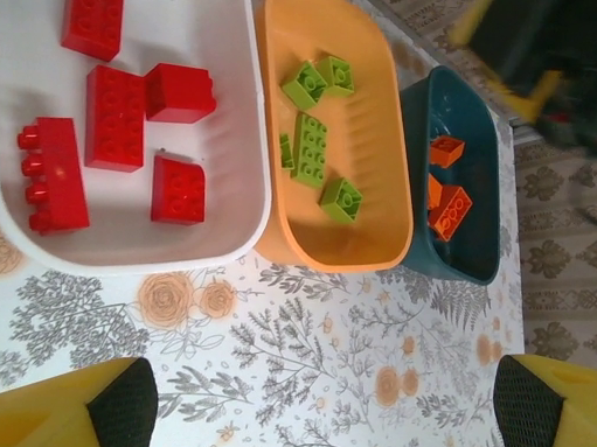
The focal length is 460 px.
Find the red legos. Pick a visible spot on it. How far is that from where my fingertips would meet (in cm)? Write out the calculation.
Where the fingertips would meet: pixel (324, 377), depth ≈ 9.4 cm
Red legos: pixel (113, 133), depth ≈ 28.7 cm
Forward = object depth - fingertip depth = 28.7 - 9.4 = 19.3 cm
Right of the fingertips ≈ -13.0 cm
Down from the fingertips ≈ -8.3 cm
Total distance = sqrt(forward^2 + right^2 + down^2) = sqrt(19.3^2 + (-13.0)^2 + (-8.3)^2) = 24.7 cm
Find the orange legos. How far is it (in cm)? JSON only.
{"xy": [450, 210], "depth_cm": 55.3}
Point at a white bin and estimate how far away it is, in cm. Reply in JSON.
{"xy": [244, 163], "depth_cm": 32.6}
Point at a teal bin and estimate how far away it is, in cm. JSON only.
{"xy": [481, 152], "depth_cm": 60.1}
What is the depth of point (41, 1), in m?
0.287
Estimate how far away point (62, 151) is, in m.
0.253
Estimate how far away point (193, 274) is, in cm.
33.4
